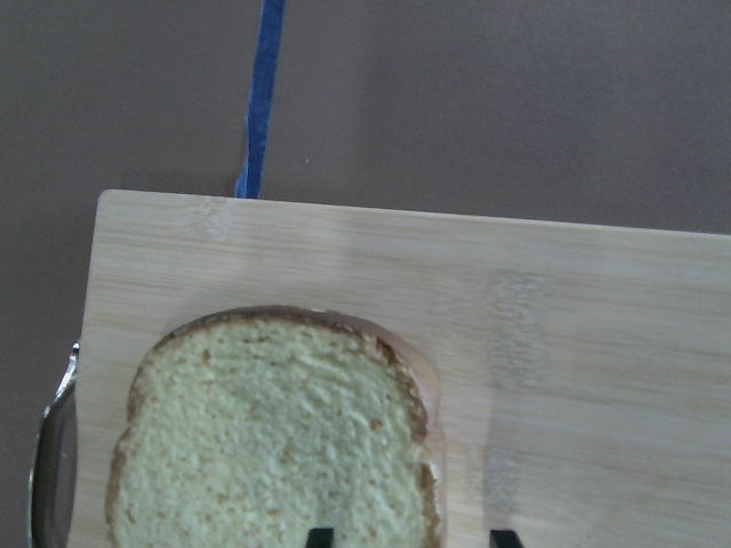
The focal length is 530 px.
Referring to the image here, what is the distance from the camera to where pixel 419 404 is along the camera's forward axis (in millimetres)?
161

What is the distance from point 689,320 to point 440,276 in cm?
7.8

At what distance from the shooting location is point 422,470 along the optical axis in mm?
160

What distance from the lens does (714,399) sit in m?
0.161

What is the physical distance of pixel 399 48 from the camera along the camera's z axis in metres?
0.202

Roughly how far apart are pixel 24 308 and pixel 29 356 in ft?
0.070

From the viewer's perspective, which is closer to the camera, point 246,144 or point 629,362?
point 629,362

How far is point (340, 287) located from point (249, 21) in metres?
0.119

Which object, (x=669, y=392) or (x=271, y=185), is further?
(x=271, y=185)

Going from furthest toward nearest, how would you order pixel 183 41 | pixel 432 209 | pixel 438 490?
pixel 183 41 → pixel 432 209 → pixel 438 490

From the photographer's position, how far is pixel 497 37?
19.4 cm

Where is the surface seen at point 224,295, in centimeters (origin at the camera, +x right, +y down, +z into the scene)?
(-5.3, 0.9, 19.7)

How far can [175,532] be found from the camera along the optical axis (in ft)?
0.576

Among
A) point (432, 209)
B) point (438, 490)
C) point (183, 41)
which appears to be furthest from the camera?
point (183, 41)

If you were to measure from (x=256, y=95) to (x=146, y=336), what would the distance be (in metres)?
0.105

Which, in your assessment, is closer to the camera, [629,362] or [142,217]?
[629,362]

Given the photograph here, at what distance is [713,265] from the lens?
0.535 feet

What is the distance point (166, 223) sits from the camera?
0.204 m

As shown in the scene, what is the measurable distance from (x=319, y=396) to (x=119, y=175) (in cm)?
13.6

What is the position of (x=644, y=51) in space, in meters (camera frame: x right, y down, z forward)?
(0.096, -0.076, 0.182)

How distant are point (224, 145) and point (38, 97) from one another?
9.8cm

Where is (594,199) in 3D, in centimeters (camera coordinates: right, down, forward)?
(7.9, -2.5, 18.3)

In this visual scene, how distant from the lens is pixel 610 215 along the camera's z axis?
182mm
